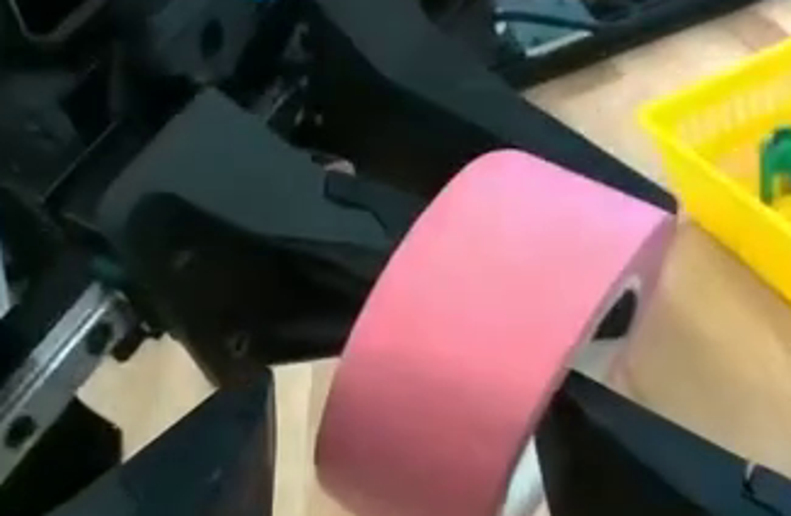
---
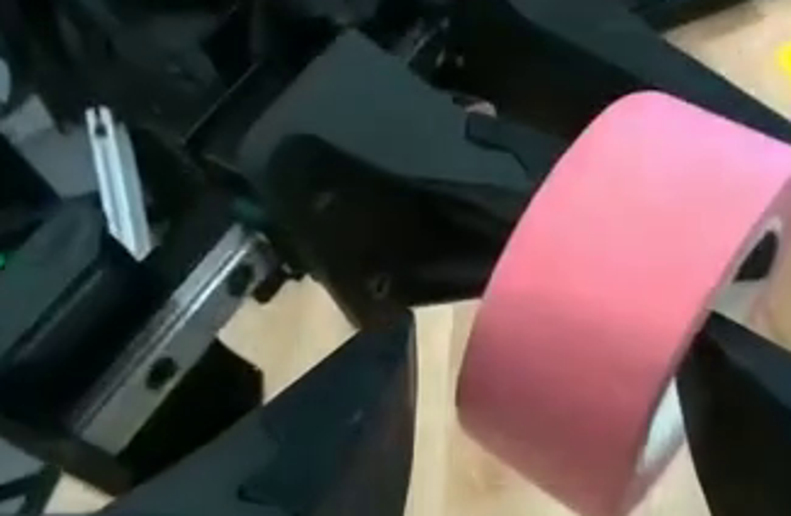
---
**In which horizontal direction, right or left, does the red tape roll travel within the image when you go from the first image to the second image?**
Right

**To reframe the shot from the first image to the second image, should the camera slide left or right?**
Left

